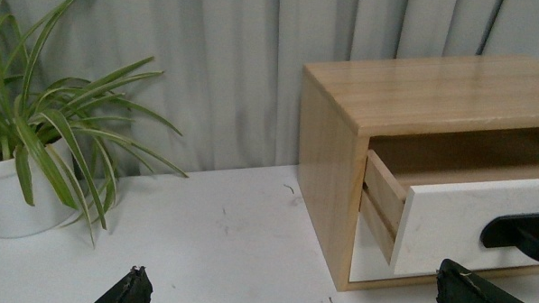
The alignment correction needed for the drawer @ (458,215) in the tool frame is 141 mm right and 76 mm down.
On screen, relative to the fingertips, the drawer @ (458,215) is higher.
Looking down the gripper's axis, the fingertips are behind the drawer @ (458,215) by 136 mm.
